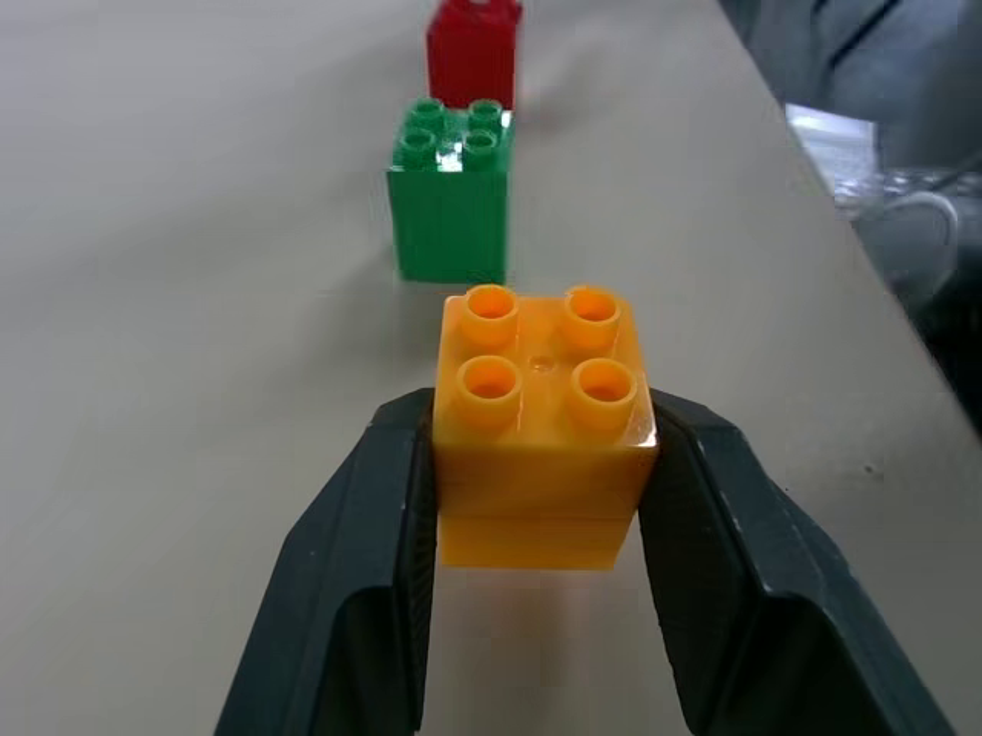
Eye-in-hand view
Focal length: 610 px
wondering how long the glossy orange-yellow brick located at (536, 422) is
4.8 cm.
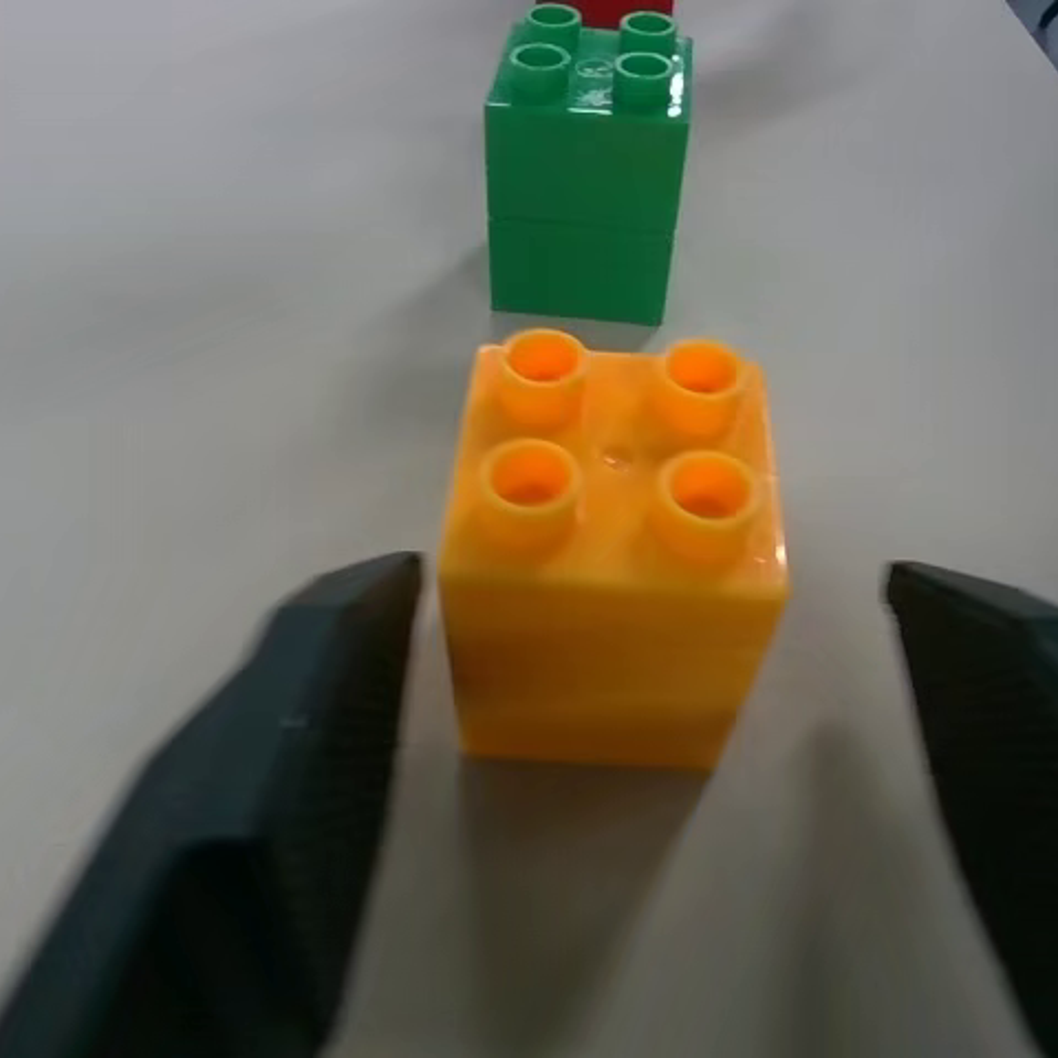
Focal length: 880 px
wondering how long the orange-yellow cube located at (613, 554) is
4.7 cm.
